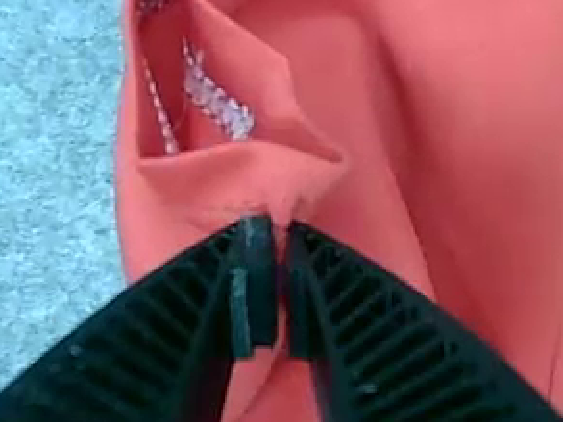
estimated depth of point (x=442, y=263)	18 centimetres
nearer item, point (x=16, y=261) vs point (x=387, y=313)	Point (x=387, y=313)
distance point (x=537, y=327) to point (x=427, y=419)	9 centimetres
Euclidean distance point (x=387, y=313) to point (x=16, y=261)	11 centimetres
lens-to-point (x=356, y=388) distance	10 centimetres
